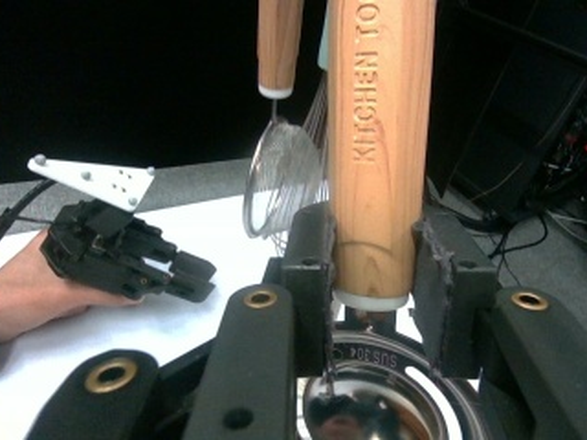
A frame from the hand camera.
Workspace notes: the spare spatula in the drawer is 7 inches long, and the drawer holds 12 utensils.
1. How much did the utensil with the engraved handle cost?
I can't tell its price from the photo.
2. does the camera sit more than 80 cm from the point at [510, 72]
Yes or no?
yes
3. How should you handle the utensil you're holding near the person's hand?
Keep a firm grip on the handle and move slowly so it doesn't bump the hand.
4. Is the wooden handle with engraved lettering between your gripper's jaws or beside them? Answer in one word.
Between
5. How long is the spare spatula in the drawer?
7 inches
